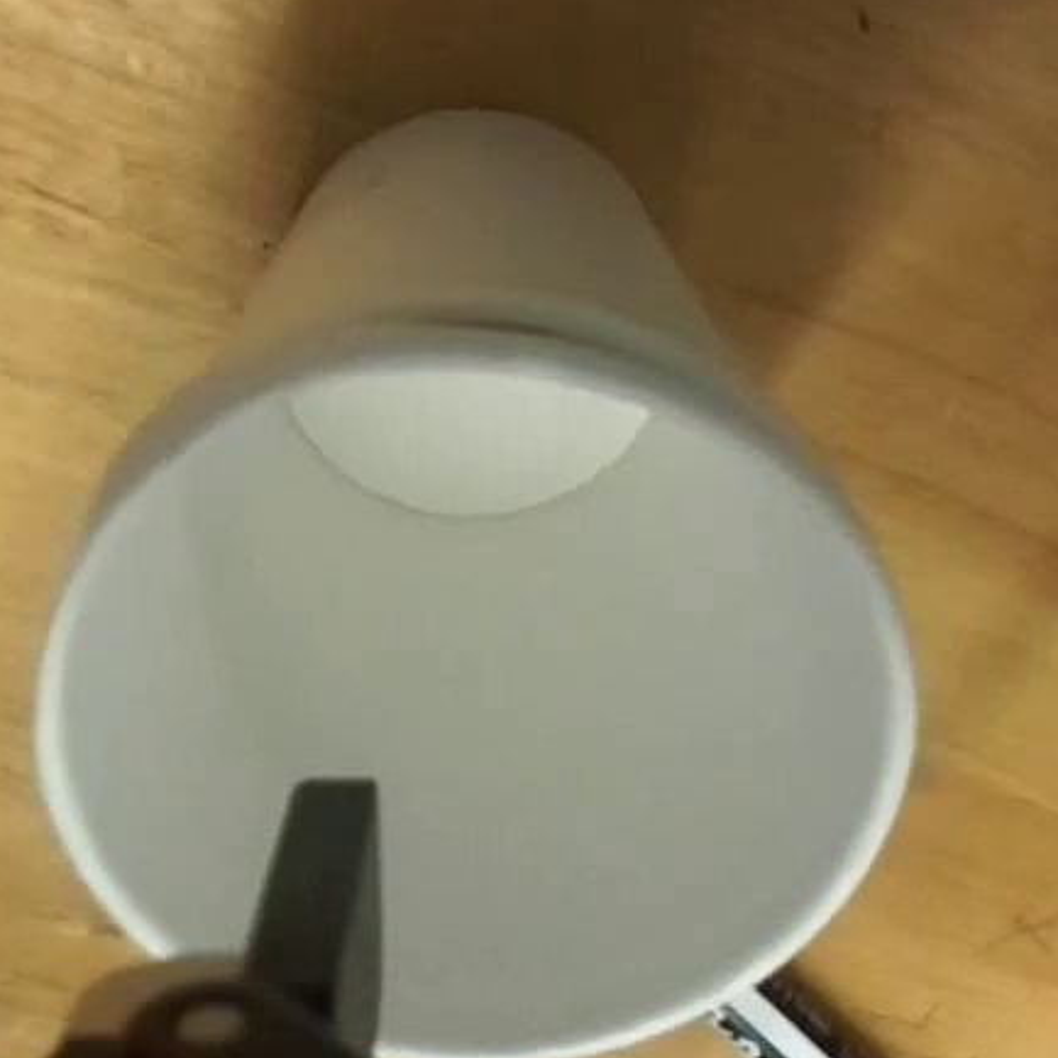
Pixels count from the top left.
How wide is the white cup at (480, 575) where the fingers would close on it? 8.4 cm
